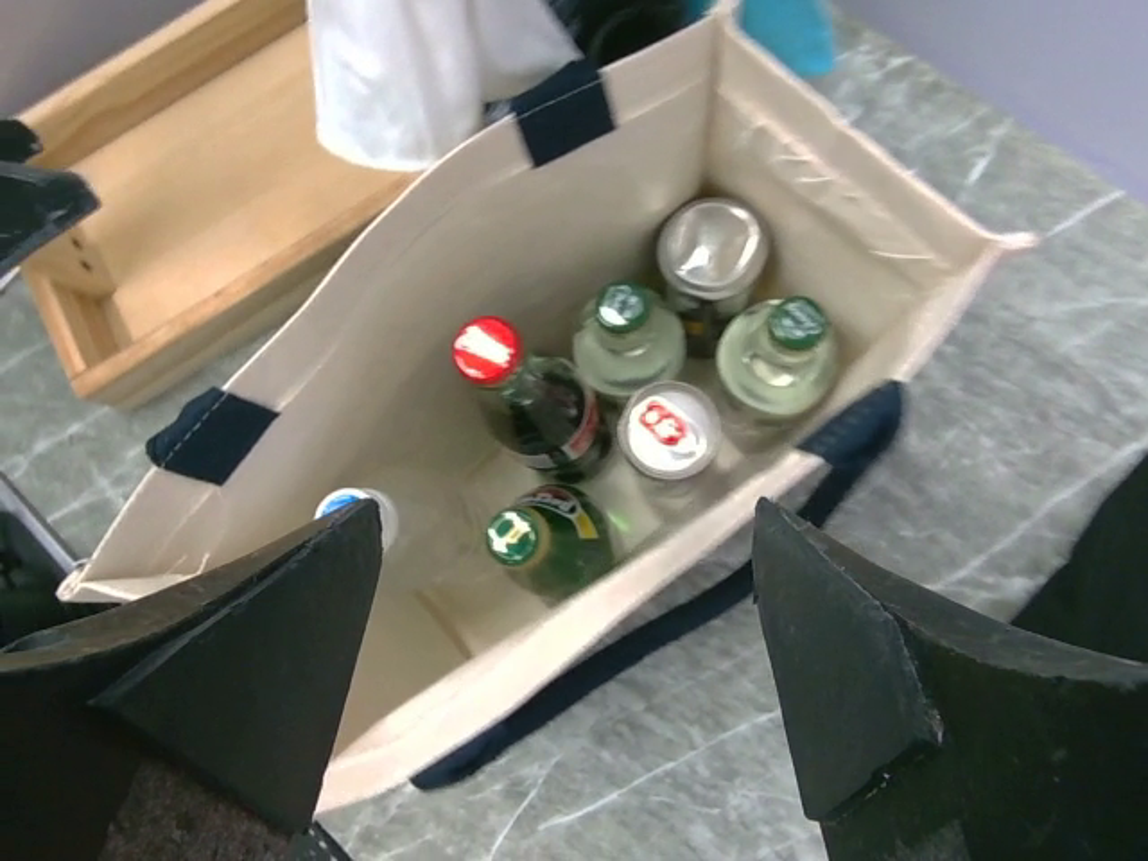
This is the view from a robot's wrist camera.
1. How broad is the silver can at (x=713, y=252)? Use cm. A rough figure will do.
Close to 5 cm.
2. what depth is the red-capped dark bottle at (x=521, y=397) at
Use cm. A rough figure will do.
Somewhere near 30 cm.
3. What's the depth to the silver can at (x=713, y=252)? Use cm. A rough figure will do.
Close to 36 cm.
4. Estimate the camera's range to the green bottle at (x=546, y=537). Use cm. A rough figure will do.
32 cm or so.
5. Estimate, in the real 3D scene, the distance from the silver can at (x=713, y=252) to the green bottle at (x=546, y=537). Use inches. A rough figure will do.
Approximately 7 in.
